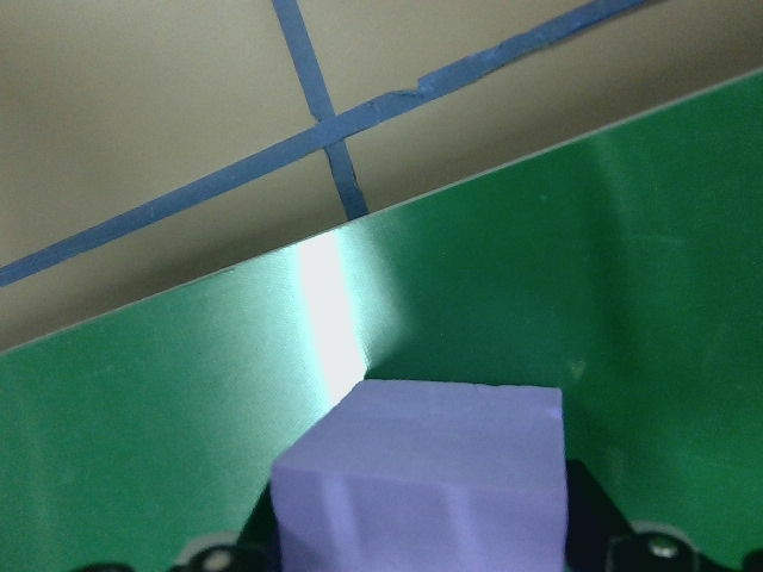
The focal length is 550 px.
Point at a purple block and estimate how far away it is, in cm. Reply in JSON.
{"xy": [420, 476], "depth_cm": 11.8}
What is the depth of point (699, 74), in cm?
19.4
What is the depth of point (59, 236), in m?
0.287
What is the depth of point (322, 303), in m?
0.183
